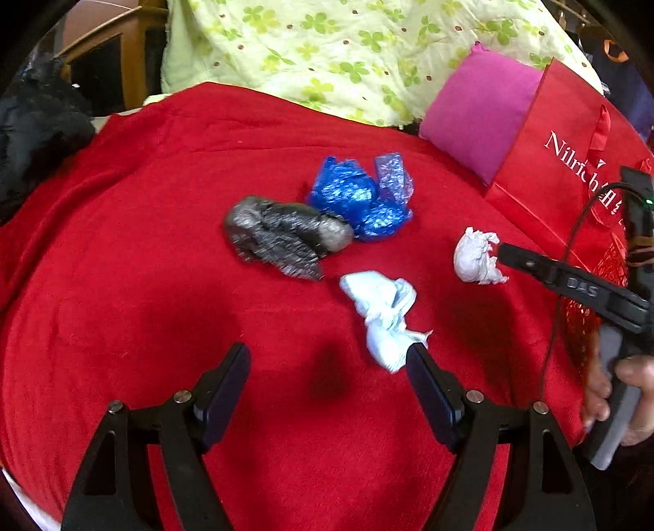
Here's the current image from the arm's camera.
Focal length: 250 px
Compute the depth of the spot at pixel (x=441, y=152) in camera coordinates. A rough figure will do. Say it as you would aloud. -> fifty-two centimetres
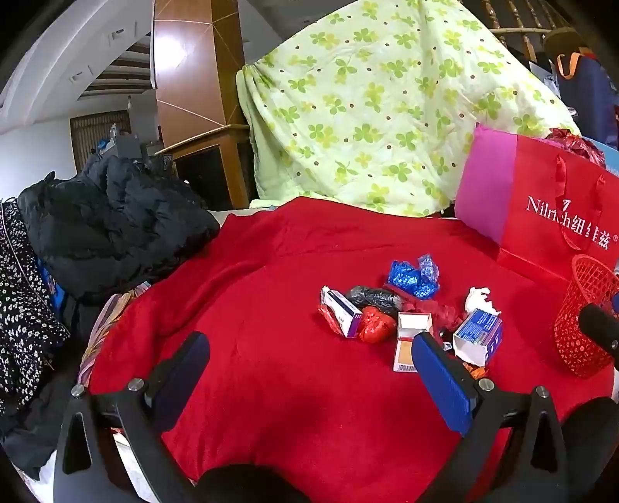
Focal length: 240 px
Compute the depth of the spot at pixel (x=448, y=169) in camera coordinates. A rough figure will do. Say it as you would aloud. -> eighty-three centimetres
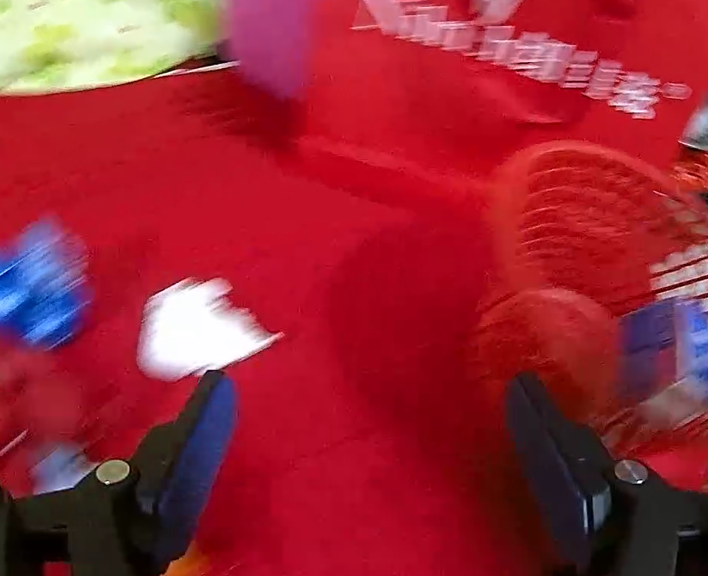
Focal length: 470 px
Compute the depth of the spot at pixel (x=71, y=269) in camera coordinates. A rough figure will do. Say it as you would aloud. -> twenty-nine centimetres
